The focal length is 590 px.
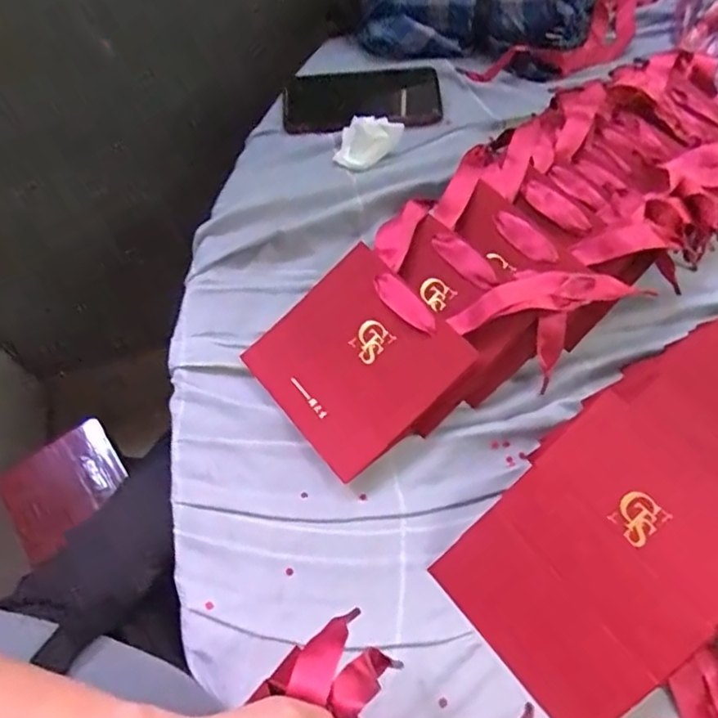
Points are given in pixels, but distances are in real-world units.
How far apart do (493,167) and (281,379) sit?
249 mm

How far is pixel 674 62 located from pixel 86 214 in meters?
0.534

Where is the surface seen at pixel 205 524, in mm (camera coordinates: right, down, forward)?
(-116, 125, 447)

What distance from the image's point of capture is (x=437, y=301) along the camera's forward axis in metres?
0.476

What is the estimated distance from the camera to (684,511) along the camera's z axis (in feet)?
1.242

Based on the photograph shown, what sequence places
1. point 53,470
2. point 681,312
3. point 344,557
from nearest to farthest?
1. point 344,557
2. point 681,312
3. point 53,470

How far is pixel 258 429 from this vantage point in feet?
1.556

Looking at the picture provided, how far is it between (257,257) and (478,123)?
0.925ft

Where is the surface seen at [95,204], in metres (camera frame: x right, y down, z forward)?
(-0.204, -0.120, 0.459)

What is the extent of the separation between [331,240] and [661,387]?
11.56 inches

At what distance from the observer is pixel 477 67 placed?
640mm

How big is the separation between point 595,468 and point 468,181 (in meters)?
0.253

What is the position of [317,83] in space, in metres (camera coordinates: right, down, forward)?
(-0.041, -0.273, 0.586)

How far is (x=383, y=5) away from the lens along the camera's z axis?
63.2 cm

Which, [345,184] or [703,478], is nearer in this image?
[703,478]

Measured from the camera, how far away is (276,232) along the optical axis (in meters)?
0.539

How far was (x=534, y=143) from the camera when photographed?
499 millimetres

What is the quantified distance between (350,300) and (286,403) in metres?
0.097

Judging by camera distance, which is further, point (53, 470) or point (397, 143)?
point (53, 470)

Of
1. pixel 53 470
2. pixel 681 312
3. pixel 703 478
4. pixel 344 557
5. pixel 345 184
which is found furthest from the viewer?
pixel 53 470

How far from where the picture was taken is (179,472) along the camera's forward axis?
0.462m

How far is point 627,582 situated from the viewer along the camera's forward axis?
378 mm

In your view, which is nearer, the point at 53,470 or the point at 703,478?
the point at 703,478
